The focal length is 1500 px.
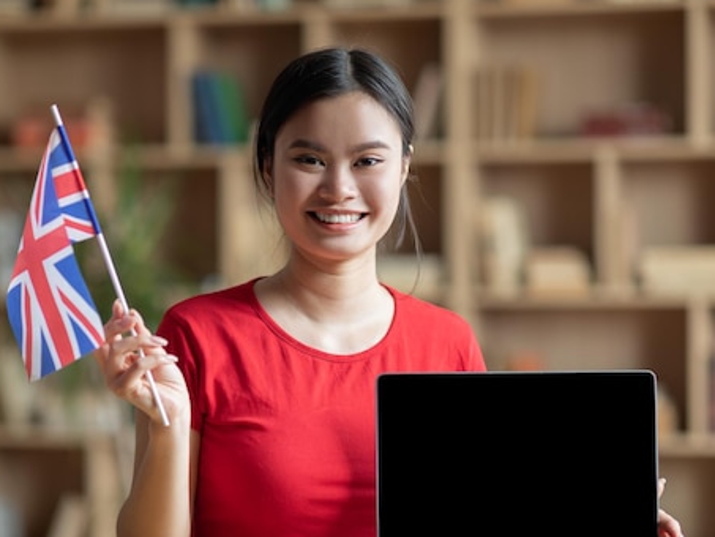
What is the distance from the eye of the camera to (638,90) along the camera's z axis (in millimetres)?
4781

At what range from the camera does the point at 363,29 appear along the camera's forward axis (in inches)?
189

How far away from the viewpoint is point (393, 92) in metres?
2.01

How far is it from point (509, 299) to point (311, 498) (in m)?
2.74

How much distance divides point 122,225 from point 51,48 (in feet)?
2.74

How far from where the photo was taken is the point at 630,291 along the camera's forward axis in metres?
4.58

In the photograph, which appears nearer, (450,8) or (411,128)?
(411,128)

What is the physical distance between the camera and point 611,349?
478 centimetres

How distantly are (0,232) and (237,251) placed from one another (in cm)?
78

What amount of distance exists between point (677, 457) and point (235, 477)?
302 cm

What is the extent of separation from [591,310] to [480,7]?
1.02m

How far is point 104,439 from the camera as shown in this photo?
4728mm

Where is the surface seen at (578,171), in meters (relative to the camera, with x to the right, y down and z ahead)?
(0.71, -0.31, 4.80)

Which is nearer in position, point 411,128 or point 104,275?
point 411,128

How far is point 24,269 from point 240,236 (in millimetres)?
2985

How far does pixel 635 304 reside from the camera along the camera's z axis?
4554 mm

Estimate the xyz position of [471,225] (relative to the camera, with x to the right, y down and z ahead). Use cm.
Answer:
(35, -13, 467)

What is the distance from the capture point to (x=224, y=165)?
4712 mm

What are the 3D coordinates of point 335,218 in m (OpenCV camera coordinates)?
(-0.03, -0.06, 1.95)

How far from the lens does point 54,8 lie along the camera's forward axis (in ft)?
15.8

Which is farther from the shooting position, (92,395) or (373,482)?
(92,395)
